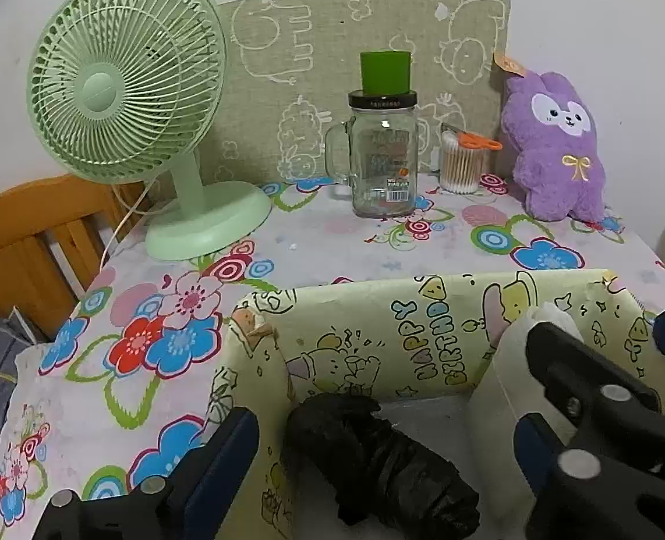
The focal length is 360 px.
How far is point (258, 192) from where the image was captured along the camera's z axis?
45.8cm

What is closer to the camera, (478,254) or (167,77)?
(167,77)

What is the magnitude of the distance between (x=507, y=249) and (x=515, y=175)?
4.98 inches

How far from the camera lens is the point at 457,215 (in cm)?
39.5

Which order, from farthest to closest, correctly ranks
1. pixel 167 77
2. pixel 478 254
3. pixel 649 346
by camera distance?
pixel 478 254, pixel 167 77, pixel 649 346

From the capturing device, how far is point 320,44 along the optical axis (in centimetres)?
41.1

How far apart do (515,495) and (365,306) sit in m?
0.117

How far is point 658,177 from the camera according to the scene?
0.455m

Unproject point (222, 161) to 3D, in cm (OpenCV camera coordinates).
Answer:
(-16.9, -16.7, 51.2)

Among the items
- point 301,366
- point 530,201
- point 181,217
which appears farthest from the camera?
point 181,217

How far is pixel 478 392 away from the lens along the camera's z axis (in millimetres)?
174

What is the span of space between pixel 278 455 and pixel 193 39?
303 mm

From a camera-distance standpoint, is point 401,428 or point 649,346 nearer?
point 649,346

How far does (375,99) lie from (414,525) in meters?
0.346

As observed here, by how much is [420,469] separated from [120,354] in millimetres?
272

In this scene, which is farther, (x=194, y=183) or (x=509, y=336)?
(x=194, y=183)

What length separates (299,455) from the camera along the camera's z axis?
0.177 m

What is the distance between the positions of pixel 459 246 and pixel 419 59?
27.4 cm

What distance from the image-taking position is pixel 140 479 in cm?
18.4

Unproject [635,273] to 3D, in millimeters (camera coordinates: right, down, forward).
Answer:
(323, -7, 286)

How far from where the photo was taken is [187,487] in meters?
0.069

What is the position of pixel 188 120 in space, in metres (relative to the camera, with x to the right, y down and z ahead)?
(-0.133, -0.137, 0.287)

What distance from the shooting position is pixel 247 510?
105 mm
